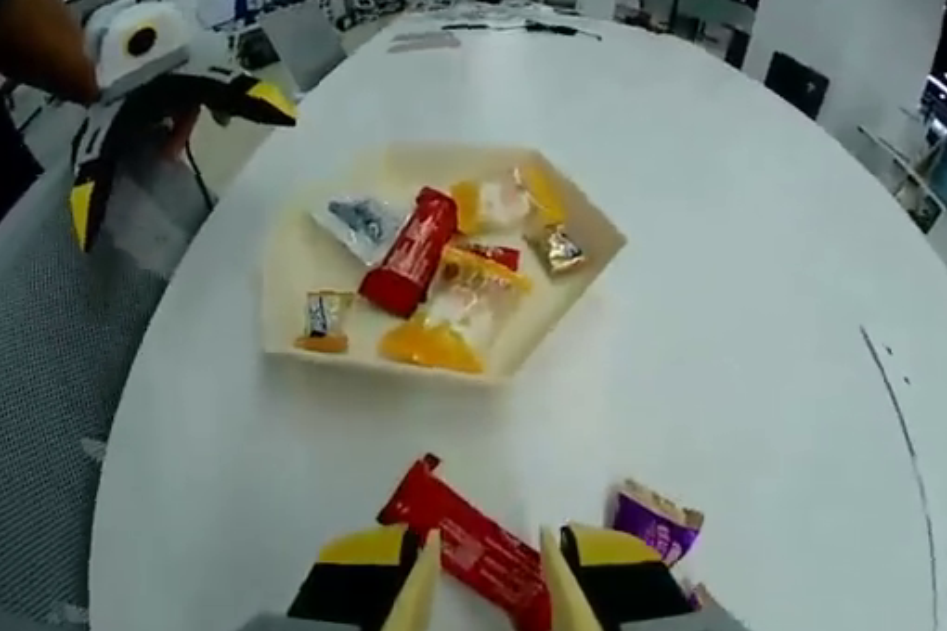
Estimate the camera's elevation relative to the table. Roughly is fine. ~168 mm
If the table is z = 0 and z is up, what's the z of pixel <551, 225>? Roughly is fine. ~16 mm
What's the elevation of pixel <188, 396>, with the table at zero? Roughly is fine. ~0 mm
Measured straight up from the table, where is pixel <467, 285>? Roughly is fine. ~23 mm
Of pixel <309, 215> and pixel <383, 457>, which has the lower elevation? pixel <383, 457>
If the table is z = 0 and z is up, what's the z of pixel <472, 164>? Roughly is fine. ~20 mm
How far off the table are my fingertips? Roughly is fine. ~31 mm
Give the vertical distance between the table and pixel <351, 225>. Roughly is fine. ~20 mm
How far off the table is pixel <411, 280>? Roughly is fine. ~19 mm
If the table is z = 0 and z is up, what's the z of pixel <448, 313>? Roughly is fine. ~22 mm
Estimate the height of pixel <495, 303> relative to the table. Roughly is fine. ~17 mm
